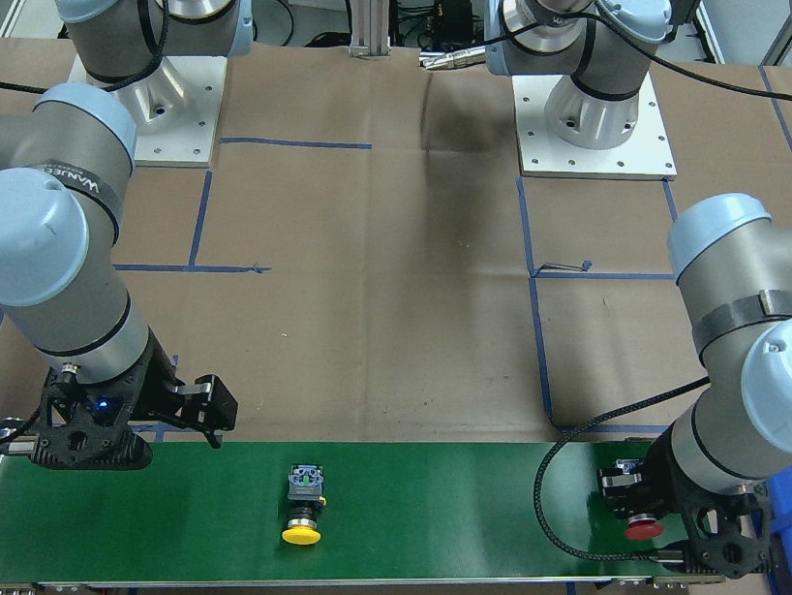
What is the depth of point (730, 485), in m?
0.50
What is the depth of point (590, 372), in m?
0.91
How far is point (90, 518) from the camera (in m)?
0.72
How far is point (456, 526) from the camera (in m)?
0.73
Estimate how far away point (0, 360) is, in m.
0.87
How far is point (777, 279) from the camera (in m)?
0.46
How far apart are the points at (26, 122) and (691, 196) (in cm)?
94.0
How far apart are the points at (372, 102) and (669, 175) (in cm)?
50.5
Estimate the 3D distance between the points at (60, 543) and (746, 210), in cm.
71.6
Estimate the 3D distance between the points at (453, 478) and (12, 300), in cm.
48.5
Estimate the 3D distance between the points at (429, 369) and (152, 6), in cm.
61.3
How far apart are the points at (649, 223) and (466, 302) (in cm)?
32.7
